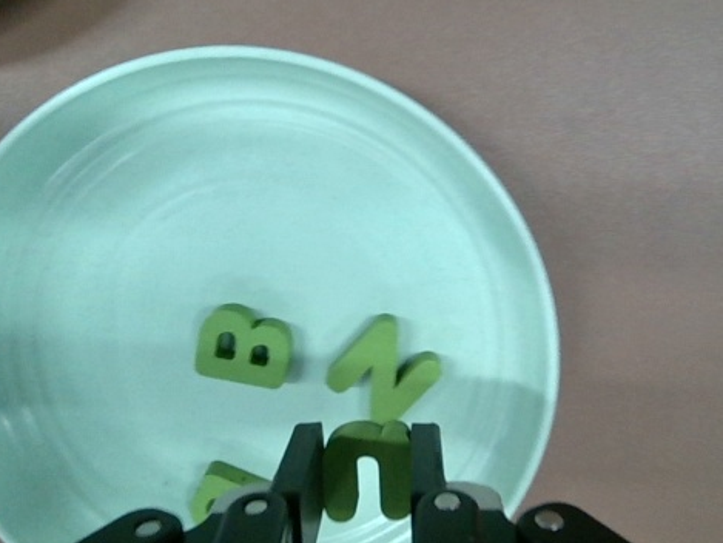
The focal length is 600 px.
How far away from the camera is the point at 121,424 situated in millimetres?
224

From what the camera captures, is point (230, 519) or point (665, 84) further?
point (665, 84)

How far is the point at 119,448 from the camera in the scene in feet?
0.742

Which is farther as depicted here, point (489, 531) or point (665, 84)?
point (665, 84)

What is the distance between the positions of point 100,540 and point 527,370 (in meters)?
0.131

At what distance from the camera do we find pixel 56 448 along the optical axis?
0.223m

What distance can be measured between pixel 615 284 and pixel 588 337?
0.070 ft

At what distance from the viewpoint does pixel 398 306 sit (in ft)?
0.685

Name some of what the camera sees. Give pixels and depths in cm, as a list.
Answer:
- green letter (344, 452): 14.7 cm

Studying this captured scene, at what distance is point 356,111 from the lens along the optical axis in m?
0.184

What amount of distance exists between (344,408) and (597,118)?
0.442ft

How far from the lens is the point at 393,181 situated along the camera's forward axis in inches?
7.74

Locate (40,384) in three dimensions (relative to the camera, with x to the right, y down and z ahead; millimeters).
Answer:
(-112, 39, 219)

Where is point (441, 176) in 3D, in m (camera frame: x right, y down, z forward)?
(0.026, -0.030, 0.188)

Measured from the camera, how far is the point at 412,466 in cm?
13.8

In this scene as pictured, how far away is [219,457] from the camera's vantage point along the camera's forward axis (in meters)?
0.225

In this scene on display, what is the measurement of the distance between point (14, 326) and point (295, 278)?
96mm

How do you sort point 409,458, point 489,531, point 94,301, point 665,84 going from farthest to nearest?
1. point 94,301
2. point 665,84
3. point 409,458
4. point 489,531
